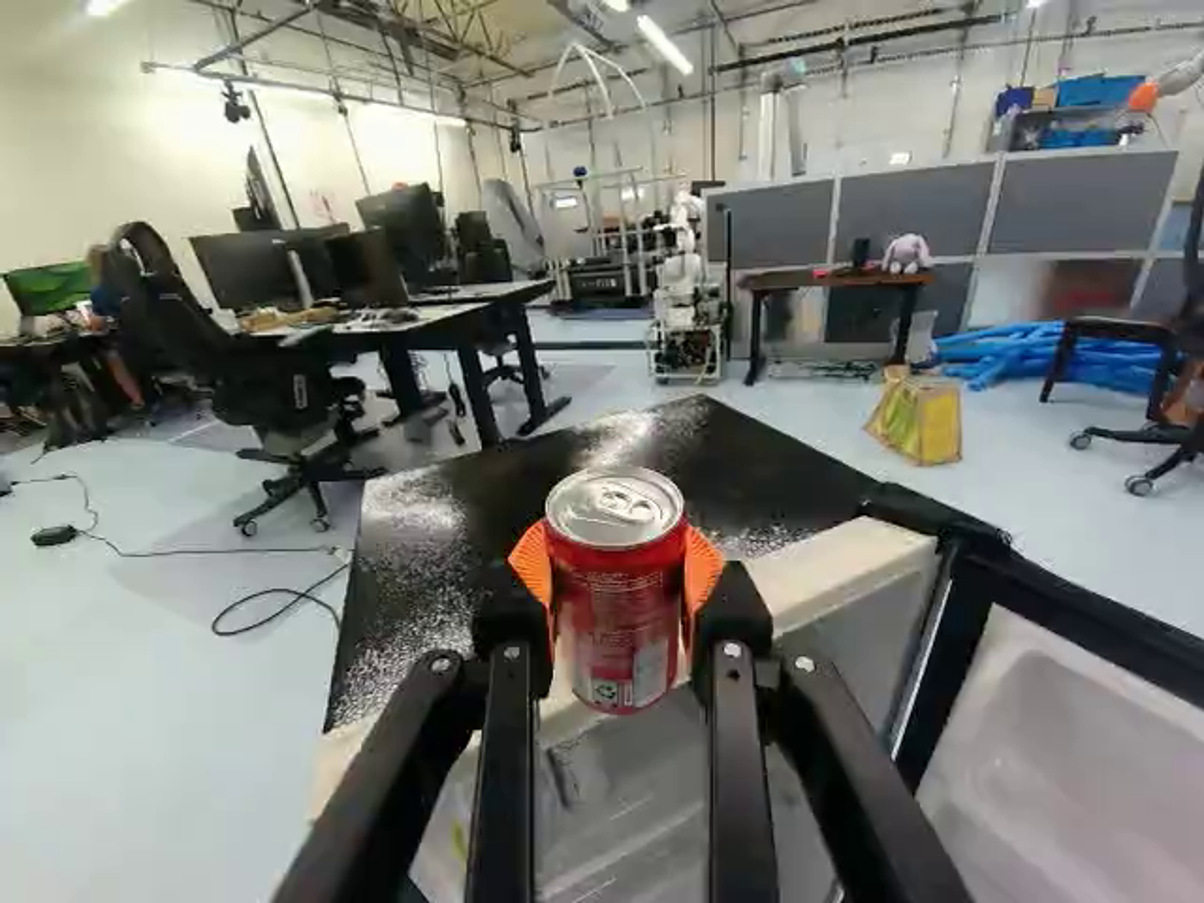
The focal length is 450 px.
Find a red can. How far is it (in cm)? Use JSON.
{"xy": [616, 518], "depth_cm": 16.6}
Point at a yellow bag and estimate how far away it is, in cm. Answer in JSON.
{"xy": [917, 414], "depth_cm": 192.2}
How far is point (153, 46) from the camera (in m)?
3.952
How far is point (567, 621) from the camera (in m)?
0.178
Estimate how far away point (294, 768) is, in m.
1.020
